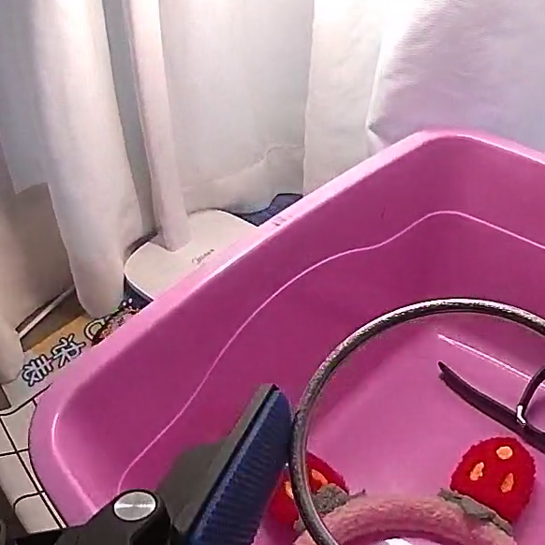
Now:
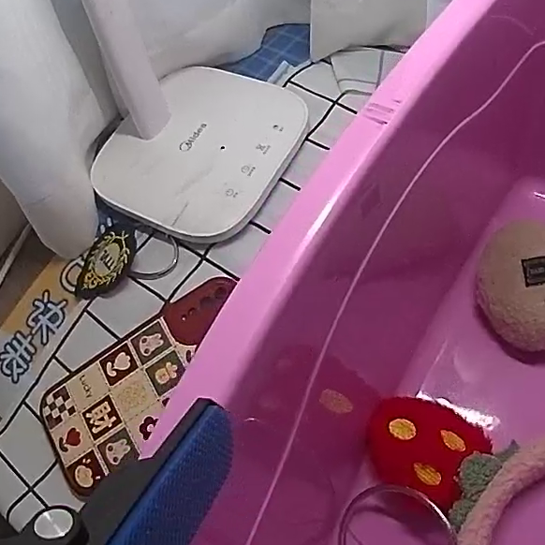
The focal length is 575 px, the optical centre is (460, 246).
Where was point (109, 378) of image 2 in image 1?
hidden
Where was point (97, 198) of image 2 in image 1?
[126, 281]
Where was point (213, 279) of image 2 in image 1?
hidden
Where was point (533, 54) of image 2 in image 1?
[428, 220]
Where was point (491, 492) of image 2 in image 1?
[334, 515]
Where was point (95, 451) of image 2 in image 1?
hidden
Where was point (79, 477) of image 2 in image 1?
hidden
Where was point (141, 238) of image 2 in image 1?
hidden
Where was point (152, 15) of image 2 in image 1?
[189, 160]
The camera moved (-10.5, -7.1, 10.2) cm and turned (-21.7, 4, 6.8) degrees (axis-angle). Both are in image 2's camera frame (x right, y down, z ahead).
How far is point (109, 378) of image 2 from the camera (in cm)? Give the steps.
In image 1: hidden, so can't triangulate
Estimated depth ≈ 29.3 cm
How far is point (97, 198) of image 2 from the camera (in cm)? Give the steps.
In image 1: (126, 281)
Lens distortion: too large to triangulate
Estimated depth ≈ 35.5 cm
